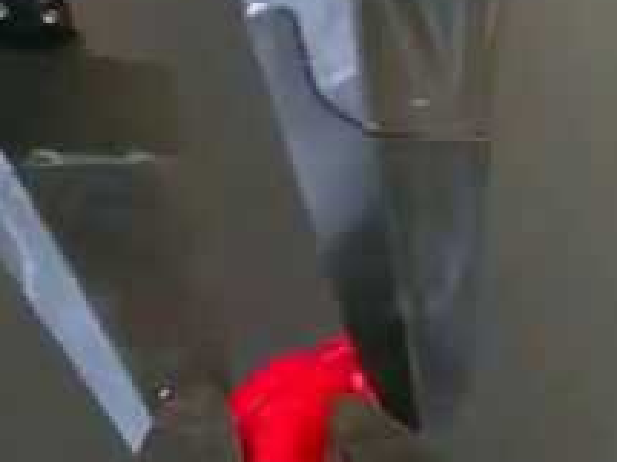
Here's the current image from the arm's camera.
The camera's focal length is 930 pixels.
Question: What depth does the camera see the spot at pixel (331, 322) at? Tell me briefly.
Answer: 28.9 cm, roughly.

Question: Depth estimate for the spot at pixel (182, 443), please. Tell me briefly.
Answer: Somewhere near 8.7 cm.

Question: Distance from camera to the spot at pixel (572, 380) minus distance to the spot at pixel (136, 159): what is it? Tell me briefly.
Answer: Looks like 10.6 cm.

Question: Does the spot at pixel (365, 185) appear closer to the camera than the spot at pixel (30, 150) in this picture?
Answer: yes

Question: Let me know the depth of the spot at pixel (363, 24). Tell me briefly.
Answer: 9.9 cm or so.

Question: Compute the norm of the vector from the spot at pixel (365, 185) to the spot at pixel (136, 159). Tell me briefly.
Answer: roughly 5.4 cm

